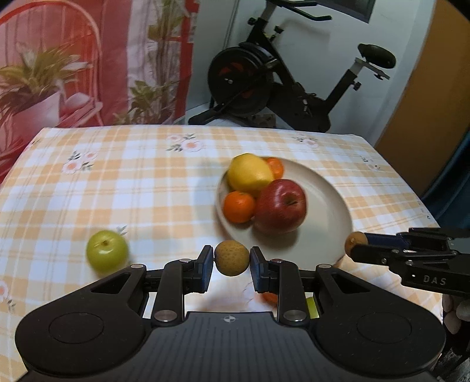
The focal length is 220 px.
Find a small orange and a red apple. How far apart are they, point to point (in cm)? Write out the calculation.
Small orange: at (238, 204), depth ≈ 25.5 cm
Red apple: at (281, 203), depth ≈ 23.2 cm
Difference in the image plane ≈ 4.5 cm
Depth difference = 25.5 - 23.2 = 2.3 cm
Straight-line distance = sqrt(difference in the image plane^2 + depth difference^2) = sqrt(4.5^2 + 2.3^2) = 5.1 cm
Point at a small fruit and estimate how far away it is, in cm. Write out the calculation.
Location: (232, 256)
Edge pixels: (232, 240), (232, 276)
Apparent size = 276 - 240 = 36 px
Actual size ≈ 2.5 cm
Depth = focal length * actual size / apparent size = 220 * 2.5 / 36 = 15.3 cm
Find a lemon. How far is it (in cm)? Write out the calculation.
Location: (248, 174)
Edge pixels: (233, 189), (262, 159)
Apparent size = sqrt((262 - 233)^2 + (189 - 159)^2) = 42 px
Actual size ≈ 5.5 cm
Depth = focal length * actual size / apparent size = 220 * 5.5 / 42 = 28.8 cm
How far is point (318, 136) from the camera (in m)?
0.507
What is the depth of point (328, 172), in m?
0.400
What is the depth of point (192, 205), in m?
0.285
